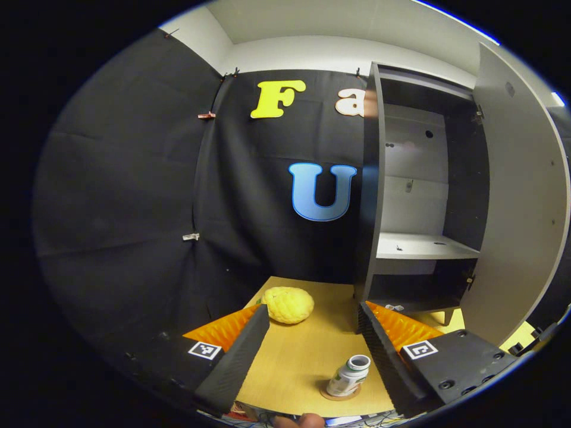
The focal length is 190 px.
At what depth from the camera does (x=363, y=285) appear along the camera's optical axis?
46.1cm

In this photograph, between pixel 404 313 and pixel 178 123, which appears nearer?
pixel 404 313

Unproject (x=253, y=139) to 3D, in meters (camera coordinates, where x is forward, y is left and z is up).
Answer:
(0.920, 0.181, 0.441)

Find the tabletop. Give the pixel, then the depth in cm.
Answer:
(296,356), 40.7 cm

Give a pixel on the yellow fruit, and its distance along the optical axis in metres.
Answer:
[288, 305], 0.569 metres

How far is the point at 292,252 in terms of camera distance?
94.8 centimetres

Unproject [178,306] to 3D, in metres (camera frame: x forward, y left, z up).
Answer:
(0.758, 0.576, -0.527)

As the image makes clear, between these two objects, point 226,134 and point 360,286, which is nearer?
point 360,286

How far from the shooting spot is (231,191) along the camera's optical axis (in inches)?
37.61

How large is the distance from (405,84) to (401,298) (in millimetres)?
813

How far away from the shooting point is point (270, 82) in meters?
0.869

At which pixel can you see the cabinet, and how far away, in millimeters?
[409,196], 642 millimeters

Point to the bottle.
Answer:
(350, 375)

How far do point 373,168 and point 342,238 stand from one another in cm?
50.4

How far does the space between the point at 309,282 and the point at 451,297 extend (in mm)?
678

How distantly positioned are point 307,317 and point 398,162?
2.515 ft

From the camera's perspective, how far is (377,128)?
1.305 ft

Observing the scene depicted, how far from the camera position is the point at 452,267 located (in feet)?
1.526

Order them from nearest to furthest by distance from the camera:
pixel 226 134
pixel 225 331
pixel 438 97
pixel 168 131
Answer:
pixel 225 331 → pixel 438 97 → pixel 168 131 → pixel 226 134

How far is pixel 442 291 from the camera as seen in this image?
0.460 meters

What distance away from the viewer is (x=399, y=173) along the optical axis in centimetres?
64.4
